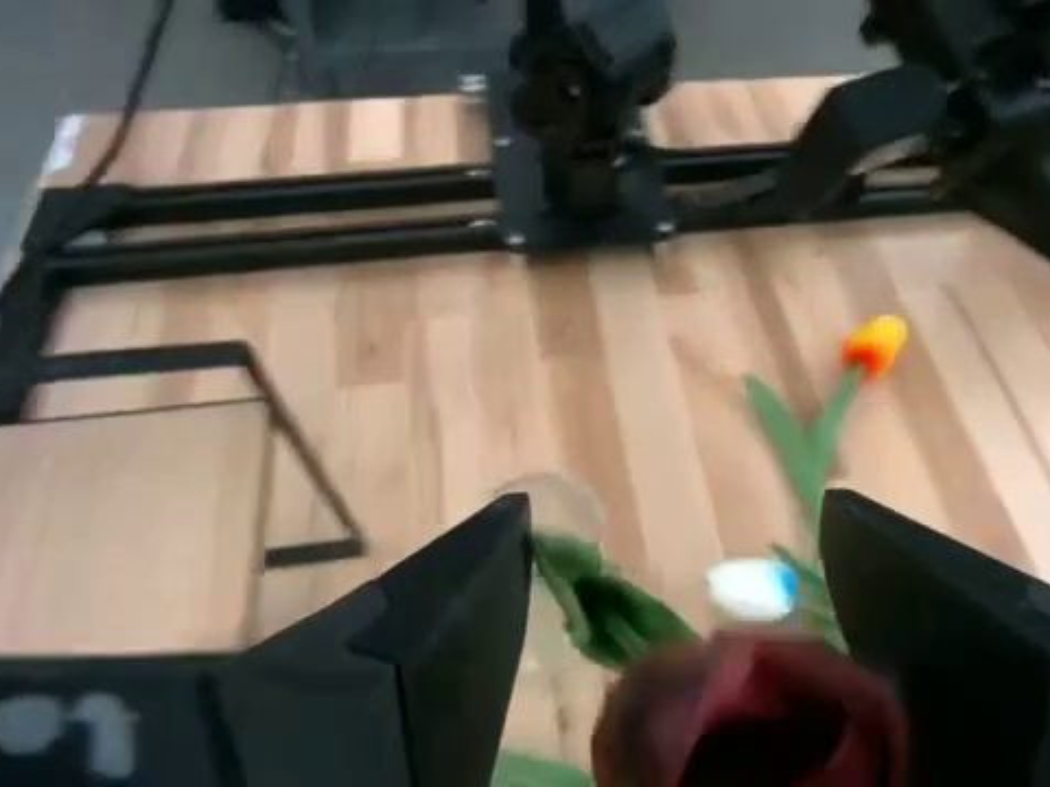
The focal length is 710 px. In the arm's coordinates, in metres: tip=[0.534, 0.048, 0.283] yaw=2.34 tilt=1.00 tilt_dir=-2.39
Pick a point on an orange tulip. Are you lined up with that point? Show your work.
Orange tulip: pixel (873, 342)
Going straight down, the gripper lands: below the image
Error right in the image ~ 0.161 m
Error up in the image ~ 0.255 m
Image right, in the arm's axes = (cos(yaw), sin(yaw)) = (cos(2.34), sin(2.34)) = (-0.696, 0.718)
Image up, in the arm's axes = (-sin(yaw), cos(yaw)) = (-0.718, -0.696)
Move = error right * image right + error up * image up = 0.161 * (-0.696, 0.718) + 0.255 * (-0.718, -0.696) = (-0.295, -0.062) m
Target = tip + move = (0.534, 0.048) + (-0.295, -0.062) = (0.239, -0.014) m
Distance to move = sqrt((-0.295)**2 + (-0.062)**2) = 0.301 m
Lined up (within 0.02 m)? 0.301 >= 0.02, so no
